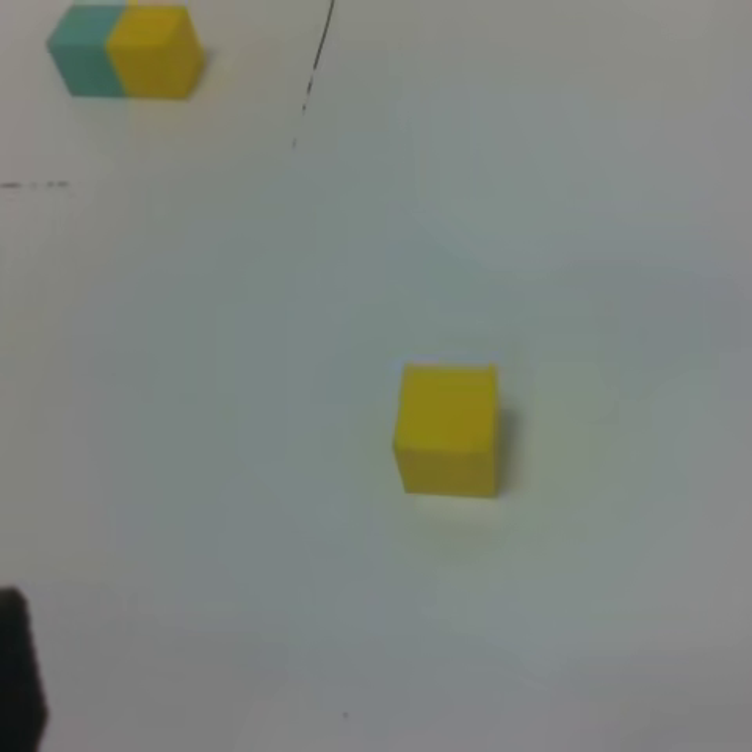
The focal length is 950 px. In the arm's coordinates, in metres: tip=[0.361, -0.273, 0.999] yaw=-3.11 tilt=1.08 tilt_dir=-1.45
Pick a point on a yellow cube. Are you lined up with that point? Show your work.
Yellow cube: at (445, 442)
Going straight down, the gripper lands: below the image
Offset right in the image ~ -0.005 m
Offset up in the image ~ 0.163 m
Image right, in the arm's axes = (cos(yaw), sin(yaw)) = (cos(-3.11), sin(-3.11)) = (-1.000, -0.032)
Image up, in the arm's axes = (-sin(yaw), cos(yaw)) = (0.032, -1.000)
Move = offset right * image right + offset up * image up = -0.005 * (-1.000, -0.032) + 0.163 * (0.032, -1.000) = (0.010, -0.163) m
Target = tip + move = (0.361, -0.273) + (0.010, -0.163) = (0.371, -0.436) m
Distance to move = sqrt(0.010**2 + (-0.163)**2) = 0.163 m
Lined up (within 0.02 m)? 0.163 >= 0.02, so no
